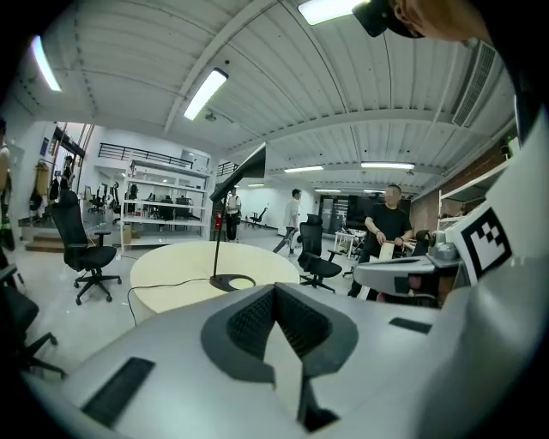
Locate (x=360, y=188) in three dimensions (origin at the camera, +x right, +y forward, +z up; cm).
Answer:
(351.9, 465.5, 127.6)

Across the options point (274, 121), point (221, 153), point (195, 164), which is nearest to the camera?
point (274, 121)

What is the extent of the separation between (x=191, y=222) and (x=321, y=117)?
3597 mm

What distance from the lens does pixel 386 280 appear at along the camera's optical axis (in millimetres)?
107

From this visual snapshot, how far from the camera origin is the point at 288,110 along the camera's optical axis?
1.855m

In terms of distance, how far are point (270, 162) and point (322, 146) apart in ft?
6.743

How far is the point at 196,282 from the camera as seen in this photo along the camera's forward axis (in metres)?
0.513

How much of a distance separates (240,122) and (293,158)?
6.670ft

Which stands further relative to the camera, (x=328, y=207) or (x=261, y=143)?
(x=328, y=207)

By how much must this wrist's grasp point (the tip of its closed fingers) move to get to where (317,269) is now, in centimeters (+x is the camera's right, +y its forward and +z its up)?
(58.3, 154.5, -63.4)

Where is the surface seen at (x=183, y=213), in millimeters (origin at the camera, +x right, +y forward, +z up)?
(-2620, 3279, 157)

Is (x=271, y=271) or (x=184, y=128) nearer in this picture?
(x=271, y=271)

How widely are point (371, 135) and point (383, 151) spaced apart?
2.348ft

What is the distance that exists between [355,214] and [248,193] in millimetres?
5127

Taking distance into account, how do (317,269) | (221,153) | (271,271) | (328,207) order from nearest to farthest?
(271,271) → (317,269) → (221,153) → (328,207)

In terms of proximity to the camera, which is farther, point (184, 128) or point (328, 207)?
point (328, 207)

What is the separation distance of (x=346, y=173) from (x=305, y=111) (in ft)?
10.416

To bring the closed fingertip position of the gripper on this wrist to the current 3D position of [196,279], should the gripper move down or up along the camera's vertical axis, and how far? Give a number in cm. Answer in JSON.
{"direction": "down", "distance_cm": 23.7}

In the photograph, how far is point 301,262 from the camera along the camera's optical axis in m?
1.857

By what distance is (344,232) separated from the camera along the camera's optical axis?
4.104 metres

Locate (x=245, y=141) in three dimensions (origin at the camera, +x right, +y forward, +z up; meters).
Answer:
(-0.757, 3.082, 2.075)

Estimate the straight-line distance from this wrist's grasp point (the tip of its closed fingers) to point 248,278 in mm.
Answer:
603

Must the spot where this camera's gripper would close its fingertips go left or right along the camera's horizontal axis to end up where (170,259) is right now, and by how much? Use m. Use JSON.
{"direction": "left", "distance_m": 0.649}

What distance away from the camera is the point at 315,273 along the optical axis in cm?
162.8

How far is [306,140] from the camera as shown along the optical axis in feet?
9.046

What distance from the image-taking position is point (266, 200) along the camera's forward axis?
6.042 meters

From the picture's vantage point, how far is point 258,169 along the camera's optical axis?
49.4cm
